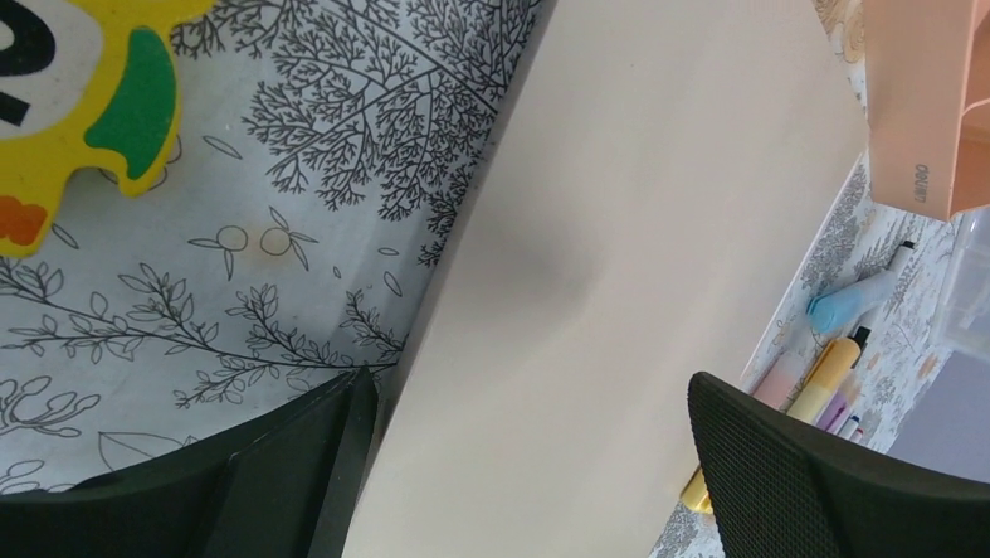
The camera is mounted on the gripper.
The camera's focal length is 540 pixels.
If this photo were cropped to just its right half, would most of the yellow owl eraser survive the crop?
No.
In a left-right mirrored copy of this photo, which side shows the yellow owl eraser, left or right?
Right.
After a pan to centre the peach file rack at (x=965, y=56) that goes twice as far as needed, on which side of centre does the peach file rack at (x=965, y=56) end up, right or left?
Left.
